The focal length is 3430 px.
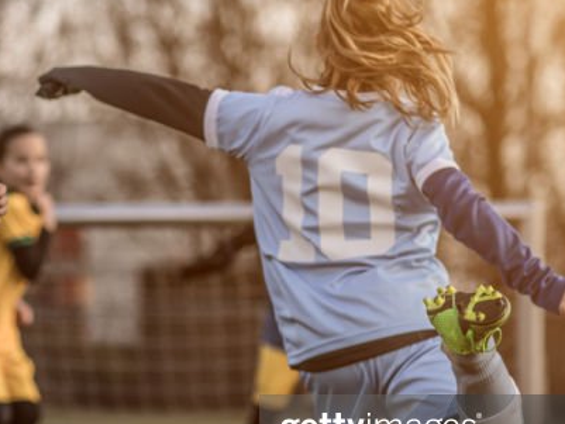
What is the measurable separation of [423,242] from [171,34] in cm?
3073

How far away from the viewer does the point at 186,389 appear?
85.7 feet

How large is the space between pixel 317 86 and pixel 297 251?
1.43 feet

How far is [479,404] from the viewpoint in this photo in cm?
773

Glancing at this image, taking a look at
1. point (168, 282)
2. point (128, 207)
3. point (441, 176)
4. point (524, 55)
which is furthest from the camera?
point (524, 55)

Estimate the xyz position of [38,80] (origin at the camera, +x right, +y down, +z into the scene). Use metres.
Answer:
(-0.58, -0.31, 8.20)

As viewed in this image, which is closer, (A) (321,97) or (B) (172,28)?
(A) (321,97)

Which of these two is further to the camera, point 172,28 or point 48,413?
point 172,28

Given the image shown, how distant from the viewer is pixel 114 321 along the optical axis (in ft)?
83.8

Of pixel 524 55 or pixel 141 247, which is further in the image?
pixel 524 55

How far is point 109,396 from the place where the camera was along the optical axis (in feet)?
82.2

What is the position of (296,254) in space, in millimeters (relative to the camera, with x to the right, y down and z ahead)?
(33, 100, 8097)

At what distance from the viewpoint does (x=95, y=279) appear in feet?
89.7

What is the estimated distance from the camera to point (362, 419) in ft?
26.3

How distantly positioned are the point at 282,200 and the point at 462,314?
1.00 meters

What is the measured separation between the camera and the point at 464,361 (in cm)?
765

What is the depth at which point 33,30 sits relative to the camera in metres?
41.6

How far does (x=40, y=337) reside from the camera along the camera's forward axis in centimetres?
2498

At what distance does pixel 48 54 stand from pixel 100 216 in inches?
1004

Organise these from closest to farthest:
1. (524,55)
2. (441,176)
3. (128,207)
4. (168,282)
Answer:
(441,176)
(128,207)
(168,282)
(524,55)

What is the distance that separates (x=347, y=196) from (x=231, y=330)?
57.7ft

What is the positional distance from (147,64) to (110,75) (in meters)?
30.8

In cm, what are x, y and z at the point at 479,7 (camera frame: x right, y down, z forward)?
(206, -214, 3613)
